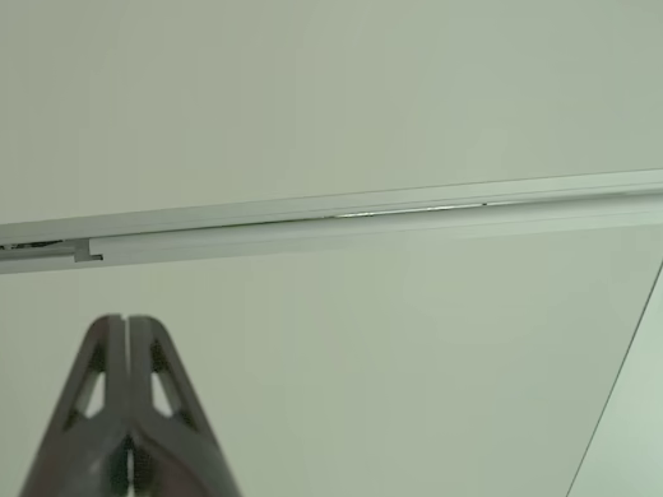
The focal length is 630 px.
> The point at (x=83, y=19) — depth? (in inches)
24.2 inches
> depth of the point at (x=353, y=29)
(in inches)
28.6 inches
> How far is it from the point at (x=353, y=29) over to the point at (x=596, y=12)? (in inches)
11.1 inches
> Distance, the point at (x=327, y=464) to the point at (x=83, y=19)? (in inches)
30.0 inches
